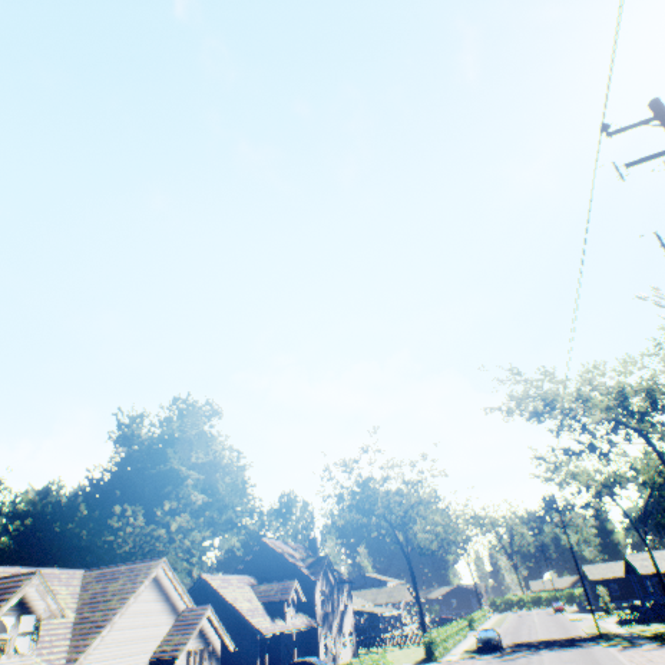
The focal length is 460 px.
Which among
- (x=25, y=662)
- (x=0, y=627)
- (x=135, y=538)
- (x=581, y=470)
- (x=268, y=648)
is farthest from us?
(x=135, y=538)

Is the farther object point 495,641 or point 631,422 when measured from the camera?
point 495,641

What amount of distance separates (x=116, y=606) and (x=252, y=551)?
83.7 feet

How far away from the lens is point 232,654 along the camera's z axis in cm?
3188

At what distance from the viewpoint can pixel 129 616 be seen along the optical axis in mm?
21621

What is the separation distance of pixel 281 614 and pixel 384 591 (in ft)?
135

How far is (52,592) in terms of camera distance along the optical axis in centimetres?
1803

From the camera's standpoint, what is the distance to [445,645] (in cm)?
3916

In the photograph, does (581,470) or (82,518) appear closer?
(581,470)

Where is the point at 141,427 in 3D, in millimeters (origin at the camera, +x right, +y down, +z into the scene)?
(-32441, 16517, 76455)

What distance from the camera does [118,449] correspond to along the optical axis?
222 ft

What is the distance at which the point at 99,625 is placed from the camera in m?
19.9

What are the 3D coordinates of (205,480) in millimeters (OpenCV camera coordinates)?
(-20759, 24549, 73482)

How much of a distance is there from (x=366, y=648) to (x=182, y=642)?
130 ft

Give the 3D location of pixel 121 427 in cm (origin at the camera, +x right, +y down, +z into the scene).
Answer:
(-3496, 1612, 7456)

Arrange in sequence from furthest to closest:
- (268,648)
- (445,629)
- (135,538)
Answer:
(135,538) > (445,629) > (268,648)

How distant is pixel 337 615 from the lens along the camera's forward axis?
146ft

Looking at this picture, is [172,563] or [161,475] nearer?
[172,563]

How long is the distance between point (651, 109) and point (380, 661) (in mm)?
28324

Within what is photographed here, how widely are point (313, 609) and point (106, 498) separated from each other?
35.3 meters

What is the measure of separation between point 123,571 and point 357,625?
44898 mm

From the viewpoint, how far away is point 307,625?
3760 cm

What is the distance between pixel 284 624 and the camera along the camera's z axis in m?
35.1
